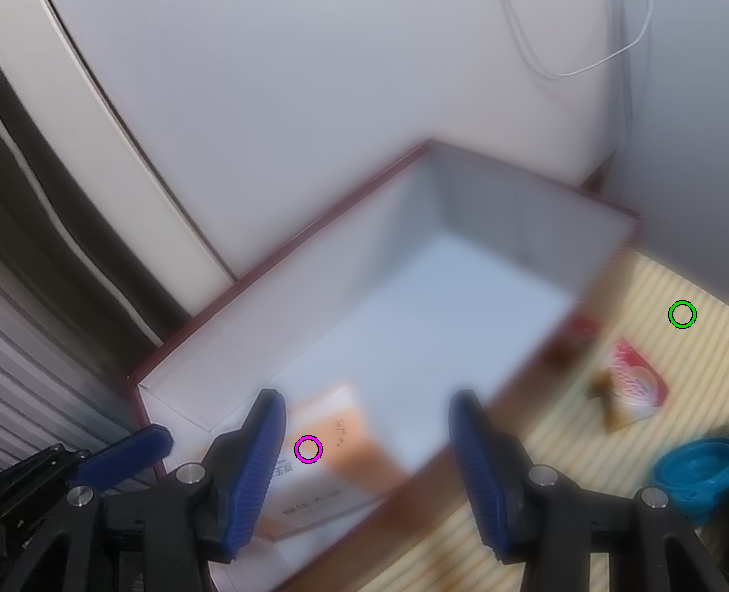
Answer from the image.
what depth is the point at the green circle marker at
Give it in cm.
Its depth is about 23.7 centimeters.
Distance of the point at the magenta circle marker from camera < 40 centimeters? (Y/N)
Y.
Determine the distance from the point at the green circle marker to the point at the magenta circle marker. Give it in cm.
28.9 centimeters
